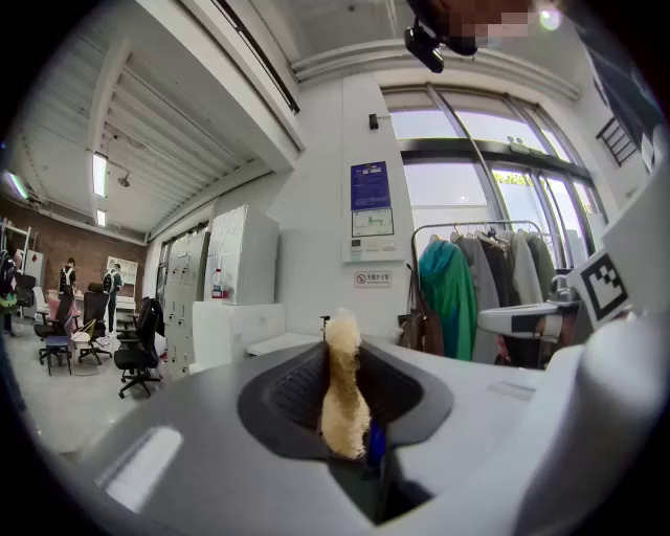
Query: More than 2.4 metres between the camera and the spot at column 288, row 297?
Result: No
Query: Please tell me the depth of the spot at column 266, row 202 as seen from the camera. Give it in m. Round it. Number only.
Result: 1.51
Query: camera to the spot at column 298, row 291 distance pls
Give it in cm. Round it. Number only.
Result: 120
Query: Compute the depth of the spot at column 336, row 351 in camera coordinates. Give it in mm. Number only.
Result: 99
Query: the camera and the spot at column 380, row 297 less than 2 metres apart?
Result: Yes
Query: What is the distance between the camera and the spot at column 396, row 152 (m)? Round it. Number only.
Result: 1.15
